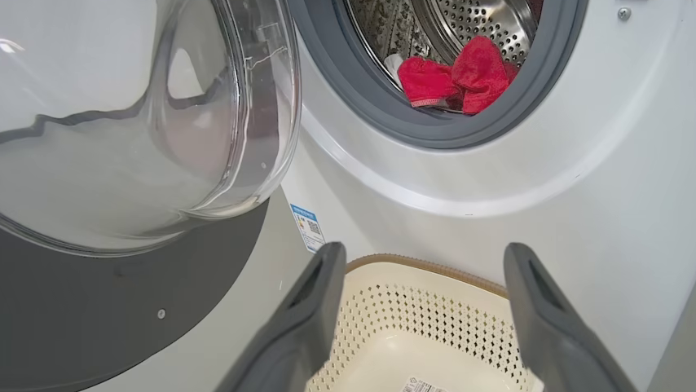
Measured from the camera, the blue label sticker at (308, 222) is 72 centimeters away.
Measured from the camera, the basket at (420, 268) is 53 centimeters away.
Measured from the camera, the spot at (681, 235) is 29 centimeters away.
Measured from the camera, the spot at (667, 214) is 29 centimeters away.
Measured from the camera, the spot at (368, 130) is 51 centimeters away.
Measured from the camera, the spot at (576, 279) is 38 centimeters away.
